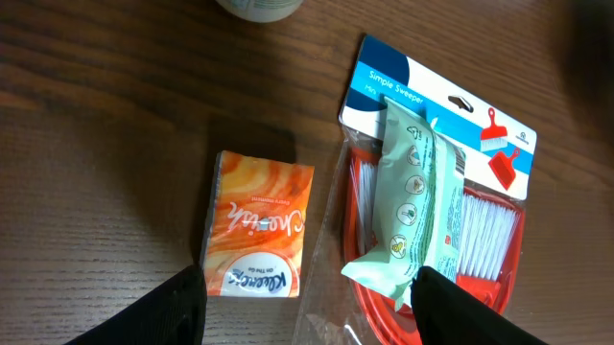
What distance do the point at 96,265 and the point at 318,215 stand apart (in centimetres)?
12.7

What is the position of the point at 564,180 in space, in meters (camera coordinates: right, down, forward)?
(0.255, 0.008, 0.308)

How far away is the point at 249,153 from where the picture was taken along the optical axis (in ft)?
0.63

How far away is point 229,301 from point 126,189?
88mm

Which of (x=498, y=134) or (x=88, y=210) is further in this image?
(x=498, y=134)

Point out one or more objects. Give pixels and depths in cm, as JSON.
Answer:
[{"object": "orange tissue pack", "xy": [257, 225], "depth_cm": 16.1}, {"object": "pale green wipes pack", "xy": [413, 192], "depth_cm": 18.4}]

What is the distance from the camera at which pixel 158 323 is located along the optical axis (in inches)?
2.67

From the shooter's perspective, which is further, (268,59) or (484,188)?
(484,188)

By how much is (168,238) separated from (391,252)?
0.408ft

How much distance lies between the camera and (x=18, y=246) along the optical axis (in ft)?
0.49

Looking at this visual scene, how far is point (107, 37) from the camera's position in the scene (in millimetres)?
167

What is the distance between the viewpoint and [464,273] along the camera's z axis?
0.774 ft

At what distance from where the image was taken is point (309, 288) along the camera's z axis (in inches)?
7.89

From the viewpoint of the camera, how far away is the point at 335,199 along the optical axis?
0.684ft

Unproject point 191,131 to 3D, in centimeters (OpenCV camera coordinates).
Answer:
(-6.9, -2.4, 18.1)

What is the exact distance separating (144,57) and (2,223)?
10.7cm

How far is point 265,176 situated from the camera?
16.2 centimetres
